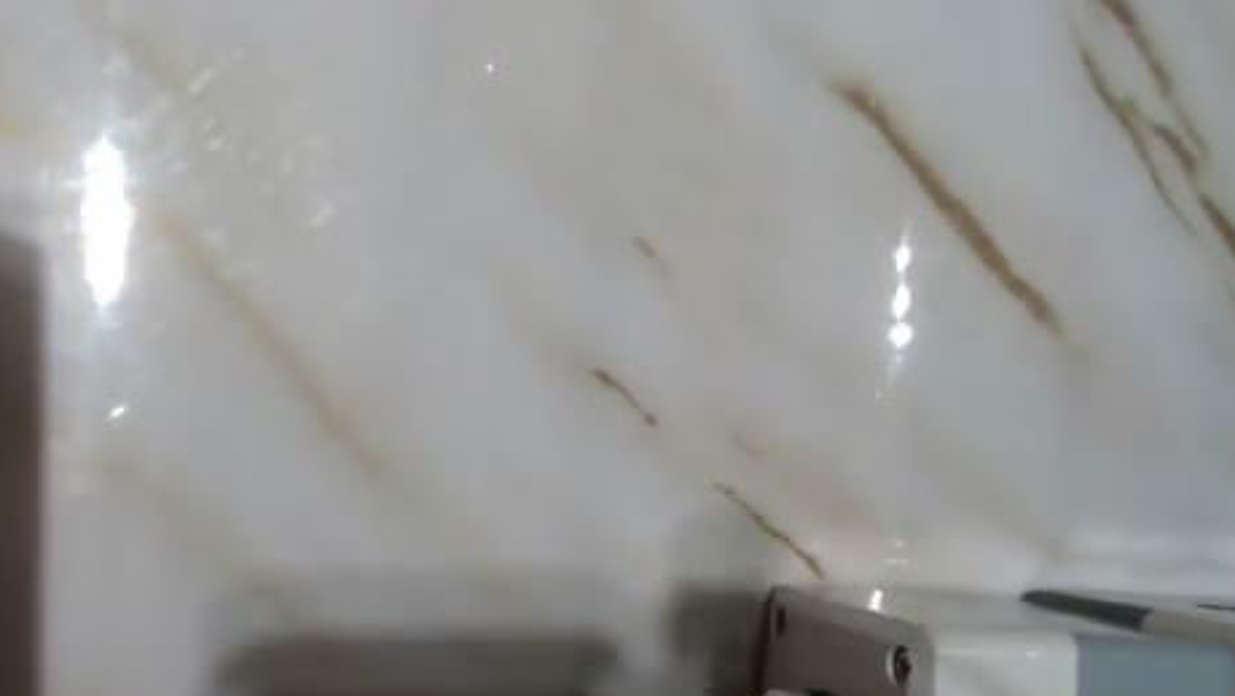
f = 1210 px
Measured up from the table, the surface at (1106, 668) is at 7.3 cm.
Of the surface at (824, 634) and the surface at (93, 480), the surface at (93, 480) is lower.
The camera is 28.4 cm above the table.
